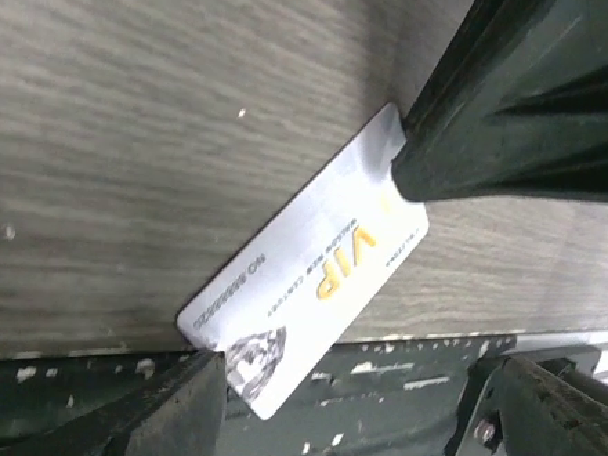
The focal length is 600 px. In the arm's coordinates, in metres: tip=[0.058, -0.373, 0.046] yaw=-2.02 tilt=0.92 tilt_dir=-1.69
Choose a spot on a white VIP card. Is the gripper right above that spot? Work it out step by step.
White VIP card: pixel (282, 300)
Where the gripper would land: (272, 323)
Gap right in the picture ~ 0.005 m
Gap up in the picture ~ 0.006 m
Picture right, in the arm's axes = (cos(yaw), sin(yaw)) = (cos(-2.02), sin(-2.02)) = (-0.434, -0.901)
Picture up, in the arm's axes = (-sin(yaw), cos(yaw)) = (0.901, -0.434)
Move = gap right * picture right + gap up * picture up = 0.005 * (-0.434, -0.901) + 0.006 * (0.901, -0.434) = (0.003, -0.007) m
Goal = tip + move = (0.058, -0.373) + (0.003, -0.007) = (0.061, -0.380) m
Distance to move = sqrt(0.003**2 + (-0.007)**2) = 0.008 m
Lined up (within 0.02 m)? 0.008 < 0.02, so yes
